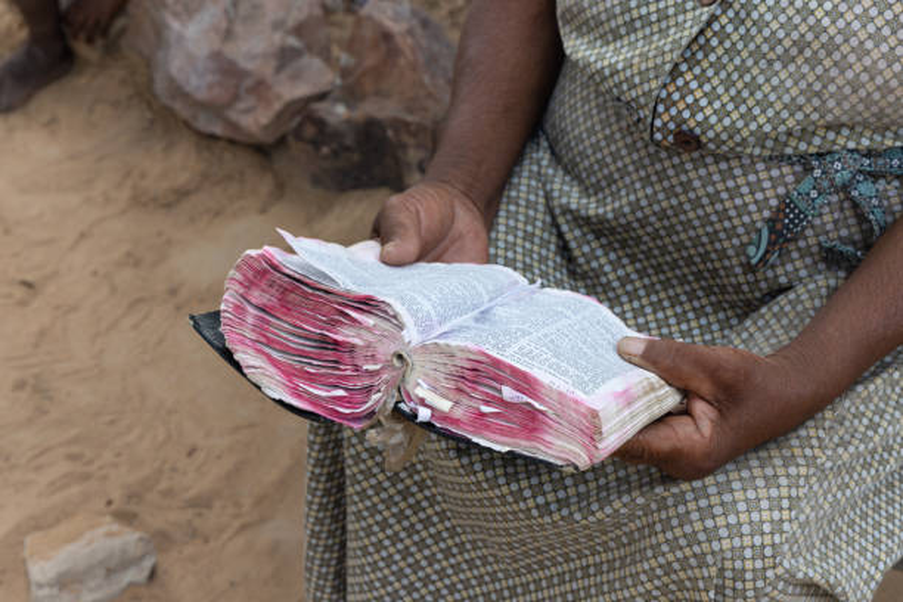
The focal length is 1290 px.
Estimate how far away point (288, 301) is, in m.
0.720
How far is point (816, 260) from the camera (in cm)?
84.6
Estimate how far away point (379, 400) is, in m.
0.695
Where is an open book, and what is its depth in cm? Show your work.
Location: (438, 351)
Edges: (226, 303), (673, 405)
Size in pixels = sqrt((673 - 226)^2 + (405 - 303)^2) = 458 px
Actual size: about 25.0 cm
Distance from the camera = focal length * actual size / size in pixels = 1290 * 25.0 / 458 = 70.4 cm
